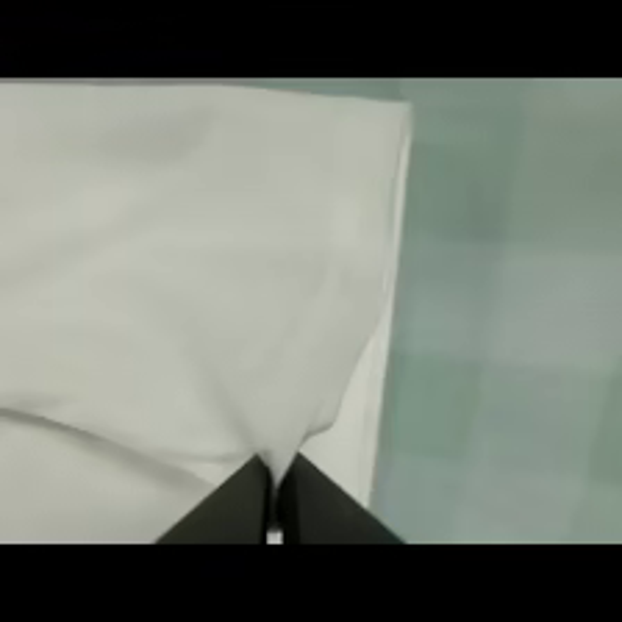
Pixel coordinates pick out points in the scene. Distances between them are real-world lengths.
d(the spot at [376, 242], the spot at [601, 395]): 9.1 cm
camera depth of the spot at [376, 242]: 21.6 cm
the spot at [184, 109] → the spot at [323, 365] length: 10.0 cm
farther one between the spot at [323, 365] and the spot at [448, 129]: the spot at [323, 365]
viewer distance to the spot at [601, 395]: 21.5 cm
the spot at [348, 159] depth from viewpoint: 21.1 cm
